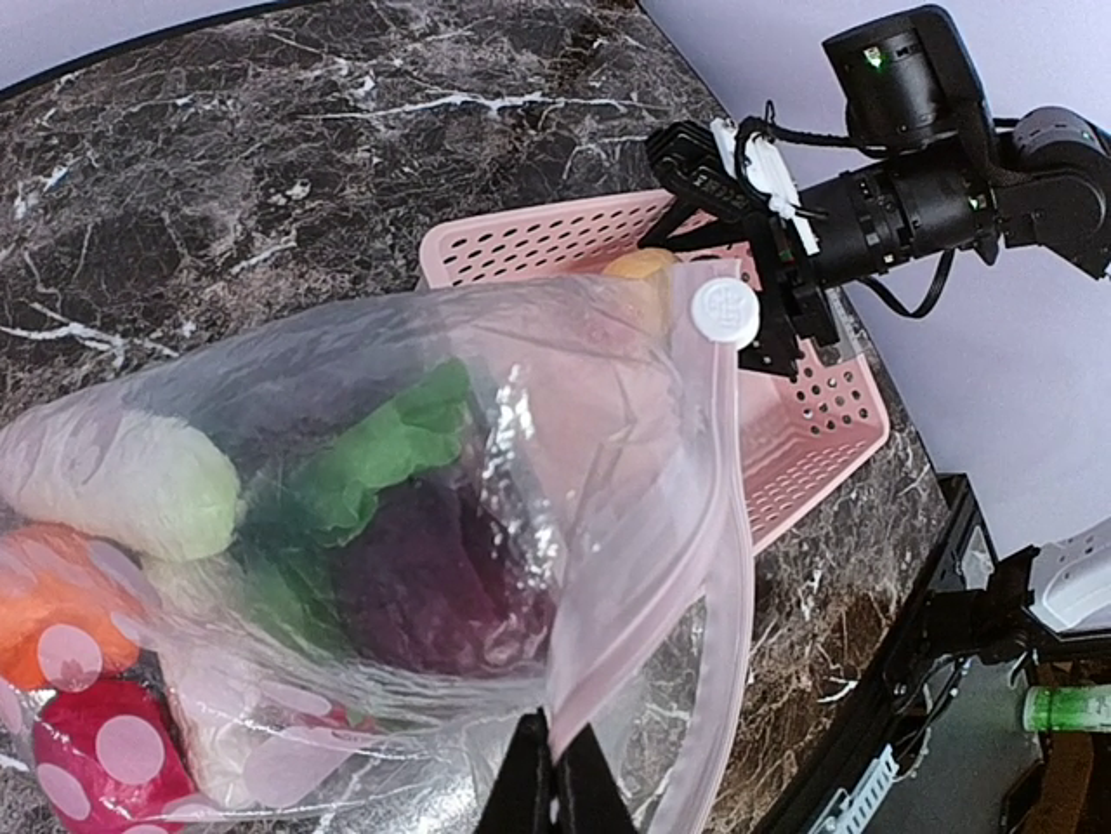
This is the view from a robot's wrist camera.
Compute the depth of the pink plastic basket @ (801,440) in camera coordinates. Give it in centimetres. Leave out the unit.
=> 44.1
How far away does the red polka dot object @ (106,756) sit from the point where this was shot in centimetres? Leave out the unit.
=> 15.8
